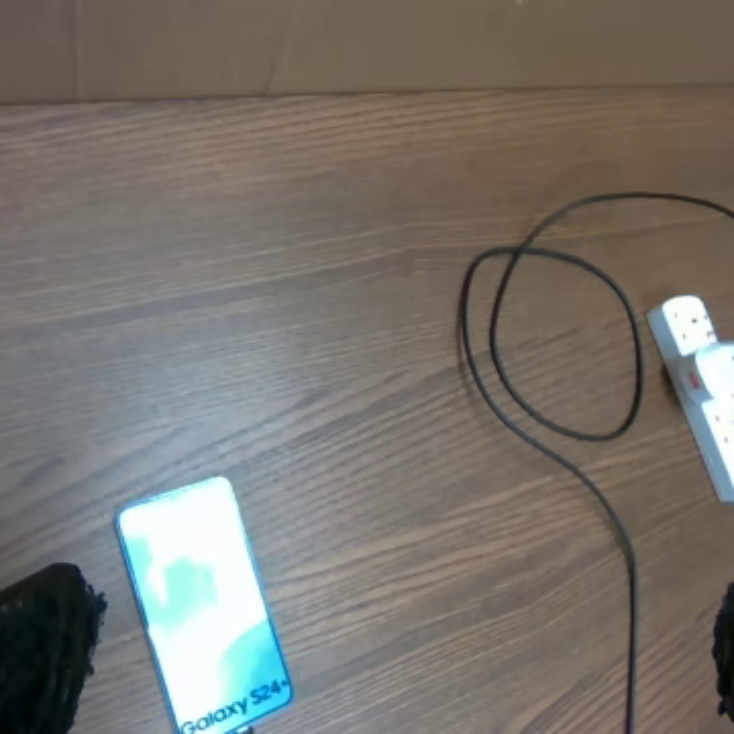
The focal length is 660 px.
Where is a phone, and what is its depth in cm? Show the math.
Location: (225, 684)
Opposite edges: (146, 628), (261, 593)
Apparent span = sqrt((261 - 146)^2 + (628 - 593)^2) = 120 px
True span: about 7.4 cm
Depth = focal length * true span / apparent span = 660 * 7.4 / 120 = 40.7 cm
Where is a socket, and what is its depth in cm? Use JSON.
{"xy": [732, 455], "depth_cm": 64.8}
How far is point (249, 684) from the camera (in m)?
0.435
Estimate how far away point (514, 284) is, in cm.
62.4
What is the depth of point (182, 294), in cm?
49.1
